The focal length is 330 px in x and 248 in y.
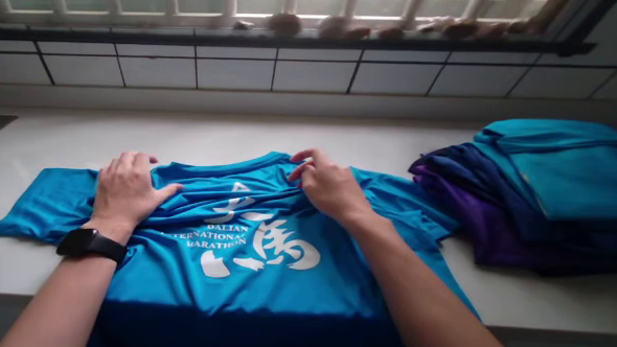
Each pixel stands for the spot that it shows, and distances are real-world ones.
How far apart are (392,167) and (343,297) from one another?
33.6cm

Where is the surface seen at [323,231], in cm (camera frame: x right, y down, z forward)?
(1.5, 9.4, 41.5)

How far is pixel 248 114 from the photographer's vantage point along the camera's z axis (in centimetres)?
72.8

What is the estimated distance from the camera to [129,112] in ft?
2.210

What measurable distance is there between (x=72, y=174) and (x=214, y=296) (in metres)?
0.335

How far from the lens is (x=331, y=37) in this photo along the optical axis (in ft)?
1.992

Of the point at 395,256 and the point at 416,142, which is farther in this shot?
the point at 416,142

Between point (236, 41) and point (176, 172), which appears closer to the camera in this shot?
point (176, 172)

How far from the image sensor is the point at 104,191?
33.1cm

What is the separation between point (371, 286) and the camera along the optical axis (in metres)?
0.357

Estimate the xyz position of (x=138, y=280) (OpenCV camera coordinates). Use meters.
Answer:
(-0.174, 0.147, 0.303)

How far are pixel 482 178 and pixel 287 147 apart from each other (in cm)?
31.1

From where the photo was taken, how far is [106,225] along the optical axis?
0.991 ft

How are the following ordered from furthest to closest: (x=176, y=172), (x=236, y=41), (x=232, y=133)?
(x=232, y=133) > (x=236, y=41) > (x=176, y=172)

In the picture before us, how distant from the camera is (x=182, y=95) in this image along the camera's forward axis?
2.147 feet

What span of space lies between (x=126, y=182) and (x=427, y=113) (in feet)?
2.113

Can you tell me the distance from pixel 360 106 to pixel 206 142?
33.1 centimetres

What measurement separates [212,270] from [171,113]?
20.34 inches

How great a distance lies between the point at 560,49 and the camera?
687 millimetres

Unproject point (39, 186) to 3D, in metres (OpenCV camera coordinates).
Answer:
(-0.381, 0.022, 0.392)

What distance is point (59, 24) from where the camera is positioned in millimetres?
506

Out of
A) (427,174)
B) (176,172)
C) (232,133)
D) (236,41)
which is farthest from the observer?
(232,133)
